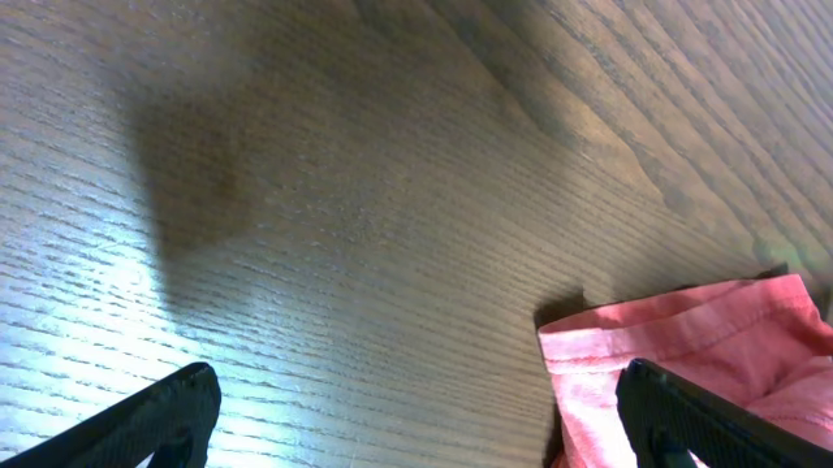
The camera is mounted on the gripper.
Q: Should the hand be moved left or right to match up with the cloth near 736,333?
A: Should be right.
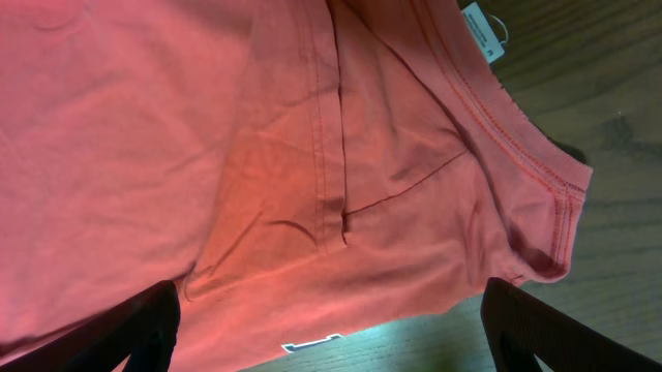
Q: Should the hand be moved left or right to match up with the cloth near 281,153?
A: Should be left.
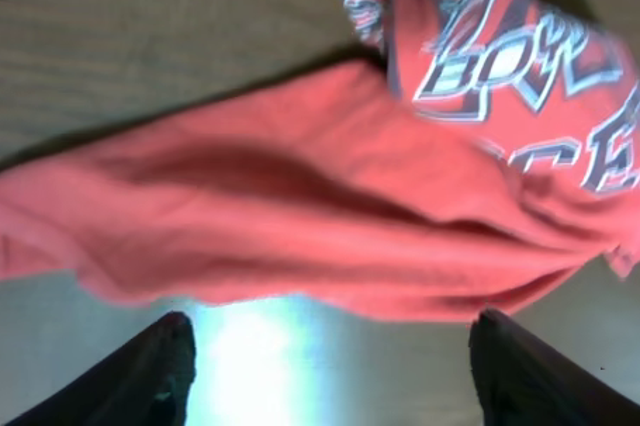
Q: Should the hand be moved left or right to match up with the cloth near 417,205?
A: Should be right.
